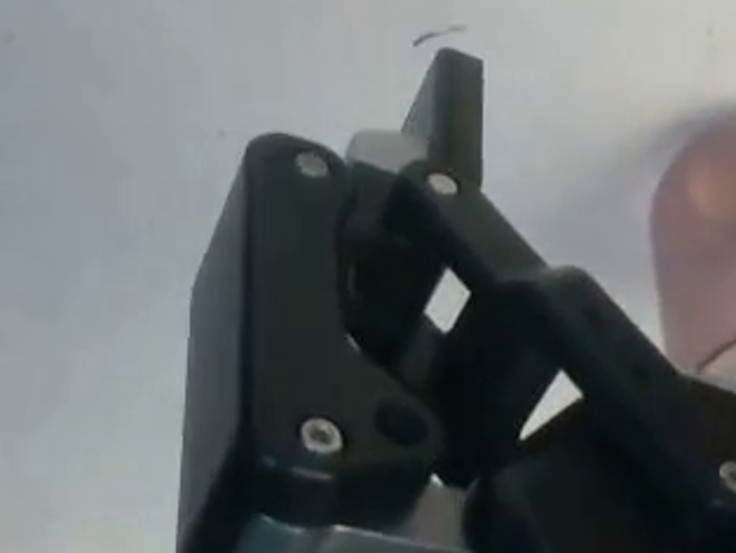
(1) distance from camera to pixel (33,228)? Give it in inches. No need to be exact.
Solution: ~18 inches
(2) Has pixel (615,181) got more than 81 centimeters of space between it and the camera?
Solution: Nope
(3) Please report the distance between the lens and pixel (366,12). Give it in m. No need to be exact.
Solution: ~0.40 meters
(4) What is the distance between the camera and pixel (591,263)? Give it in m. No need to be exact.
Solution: ~0.46 meters
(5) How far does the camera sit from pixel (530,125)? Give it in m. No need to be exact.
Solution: ~0.43 meters
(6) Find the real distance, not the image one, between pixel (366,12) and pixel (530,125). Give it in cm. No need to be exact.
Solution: ~6 centimeters
